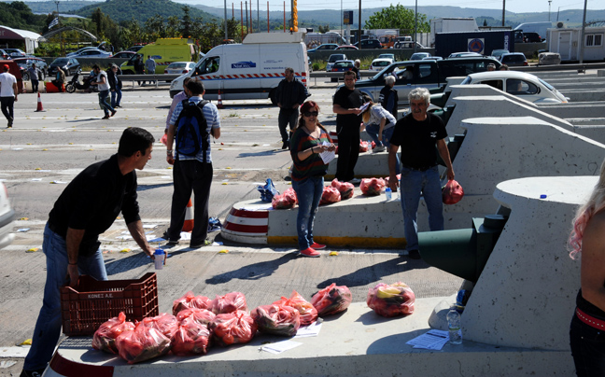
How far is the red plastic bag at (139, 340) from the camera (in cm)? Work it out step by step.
Edges: (119, 355), (169, 338)
True size ≈ 33.5 cm
Apparent size = √((169 − 119)² + (355 − 338)²) = 53 px
Focal length ≈ 630 px
Depth = focal length × true size ÷ apparent size = 630 × 33.5 ÷ 53 = 398.2 cm
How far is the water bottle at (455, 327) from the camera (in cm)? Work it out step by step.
Edges: (452, 307), (456, 344)
True size ≈ 23.3 cm
Apparent size = √((456 − 452)² + (344 − 307)²) = 37 px
Depth = focal length × true size ÷ apparent size = 630 × 23.3 ÷ 37 = 396.7 cm
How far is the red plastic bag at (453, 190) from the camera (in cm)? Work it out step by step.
Edges: (452, 179), (452, 204)
True size ≈ 28.5 cm
Apparent size = 204 − 179 = 25 px
Depth = focal length × true size ÷ apparent size = 630 × 28.5 ÷ 25 = 718.2 cm
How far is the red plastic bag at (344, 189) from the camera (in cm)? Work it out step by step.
Edges: (331, 185), (354, 185)
True size ≈ 30.0 cm
Apparent size = 354 − 331 = 23 px
Depth = focal length × true size ÷ apparent size = 630 × 30.0 ÷ 23 = 821.7 cm
